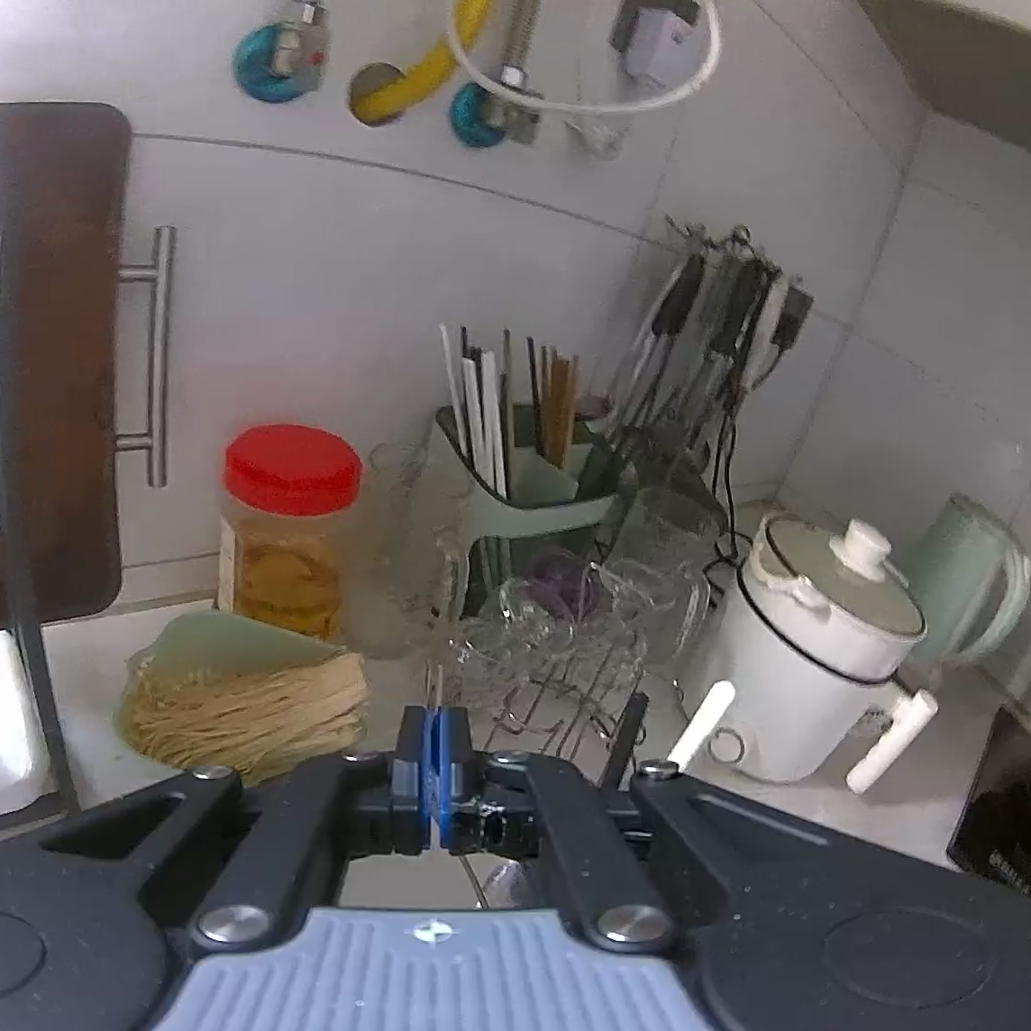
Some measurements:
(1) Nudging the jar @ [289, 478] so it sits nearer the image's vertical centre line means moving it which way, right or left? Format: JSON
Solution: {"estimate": "right"}
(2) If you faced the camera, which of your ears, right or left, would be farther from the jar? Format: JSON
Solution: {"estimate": "left"}
